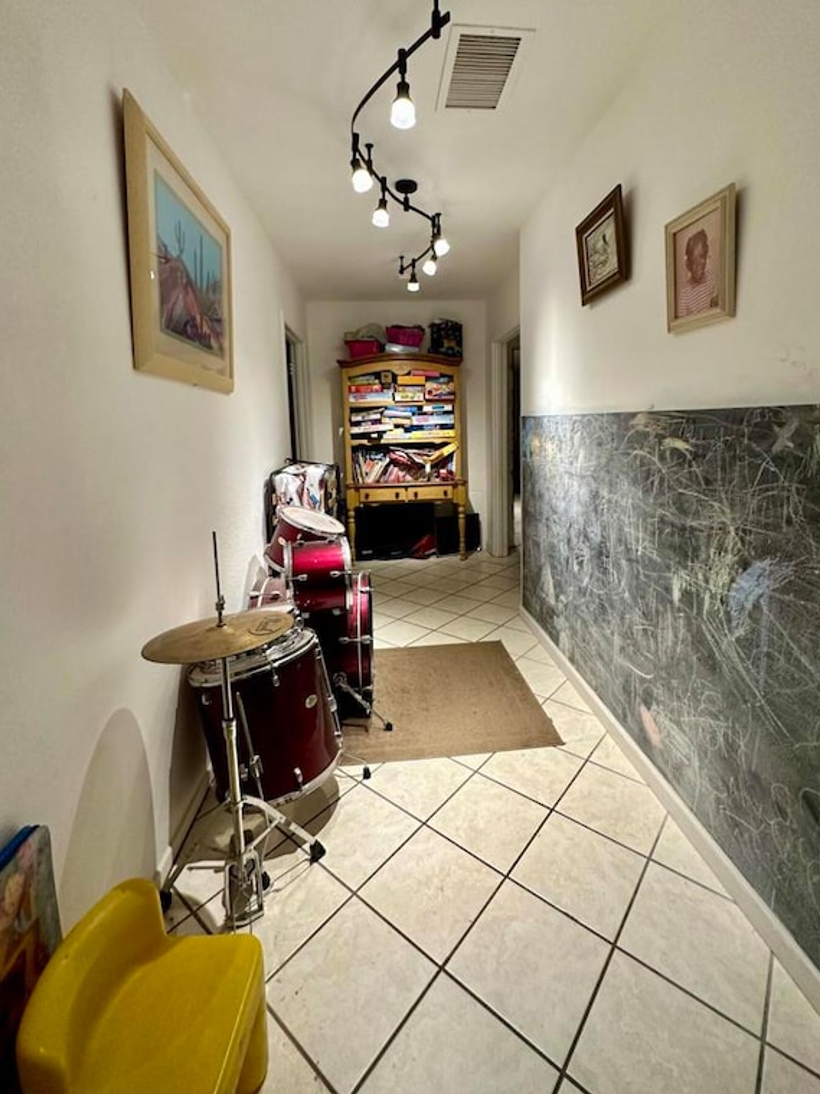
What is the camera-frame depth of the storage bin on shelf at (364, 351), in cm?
443.8
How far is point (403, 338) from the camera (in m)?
4.426
